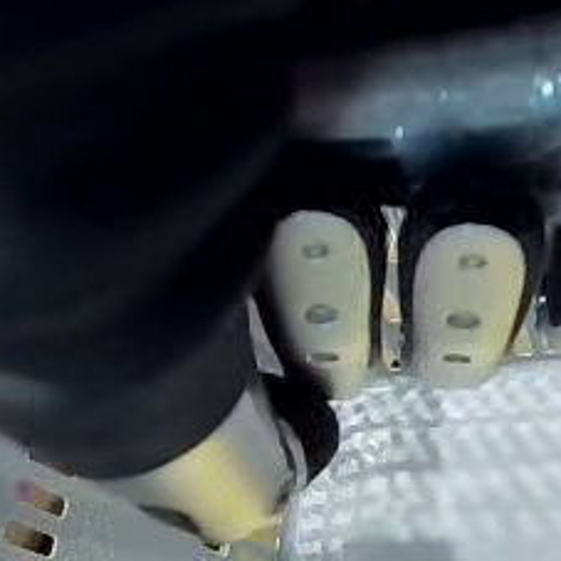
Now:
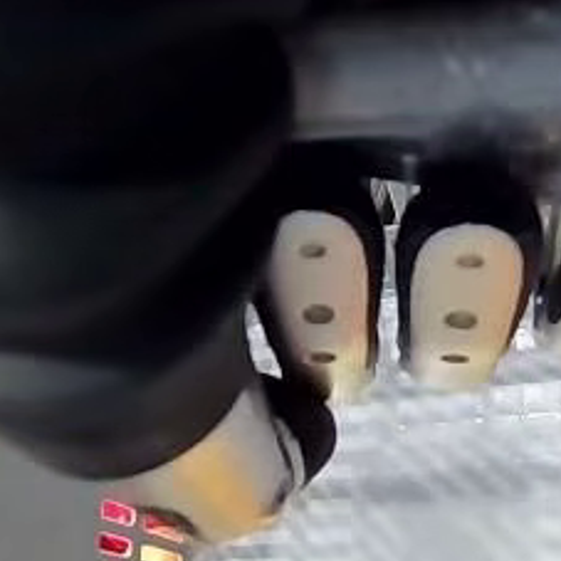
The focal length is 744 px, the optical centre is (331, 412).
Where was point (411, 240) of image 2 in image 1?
on the gripper
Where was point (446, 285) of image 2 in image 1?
on the gripper
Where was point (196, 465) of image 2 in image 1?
on the gripper
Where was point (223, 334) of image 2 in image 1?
on the gripper
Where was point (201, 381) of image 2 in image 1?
on the gripper
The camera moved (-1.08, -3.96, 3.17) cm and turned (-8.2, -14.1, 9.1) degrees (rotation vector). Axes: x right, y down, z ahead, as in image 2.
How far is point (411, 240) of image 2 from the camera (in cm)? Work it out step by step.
Same point in image 1: it moves with the camera, so can't triangulate
Estimated depth ≈ 8.3 cm
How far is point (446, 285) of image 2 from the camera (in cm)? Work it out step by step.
Same point in image 1: it moves with the camera, so can't triangulate
Estimated depth ≈ 8.8 cm
